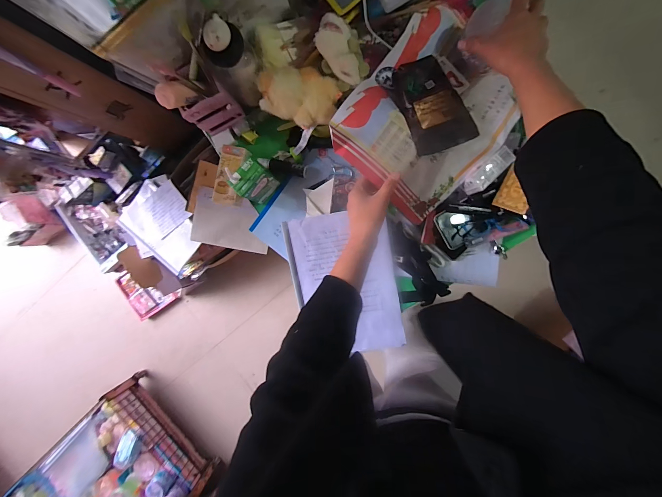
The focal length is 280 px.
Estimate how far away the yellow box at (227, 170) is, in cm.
57.2
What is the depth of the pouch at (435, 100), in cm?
46.3
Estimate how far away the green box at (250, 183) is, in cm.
54.6
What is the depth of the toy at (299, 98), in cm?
51.0
